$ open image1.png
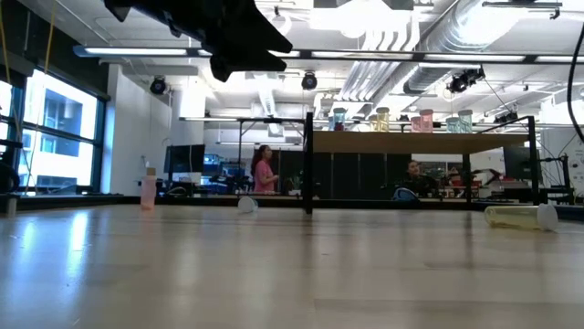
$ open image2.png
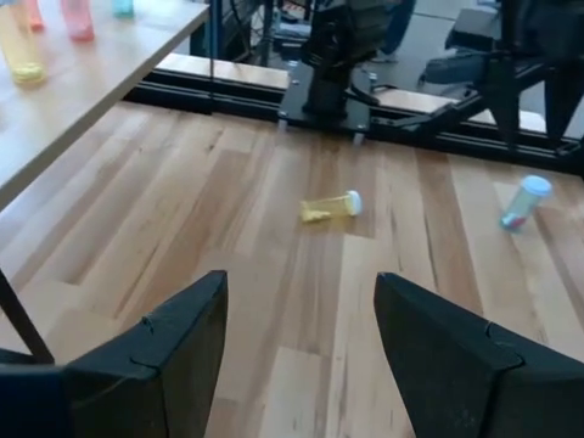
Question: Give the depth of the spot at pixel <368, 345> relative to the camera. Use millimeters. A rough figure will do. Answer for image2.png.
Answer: 316

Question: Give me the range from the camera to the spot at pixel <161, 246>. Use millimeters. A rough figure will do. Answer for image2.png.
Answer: 365

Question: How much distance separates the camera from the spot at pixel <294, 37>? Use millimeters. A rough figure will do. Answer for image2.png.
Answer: 2464

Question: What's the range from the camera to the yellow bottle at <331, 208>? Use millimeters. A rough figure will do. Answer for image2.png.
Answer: 423

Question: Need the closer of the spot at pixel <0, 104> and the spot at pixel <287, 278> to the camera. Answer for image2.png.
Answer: spot at pixel <0, 104>

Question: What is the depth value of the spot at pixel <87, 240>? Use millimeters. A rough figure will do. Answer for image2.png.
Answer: 360

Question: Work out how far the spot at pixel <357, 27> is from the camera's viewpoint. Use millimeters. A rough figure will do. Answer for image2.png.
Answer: 469

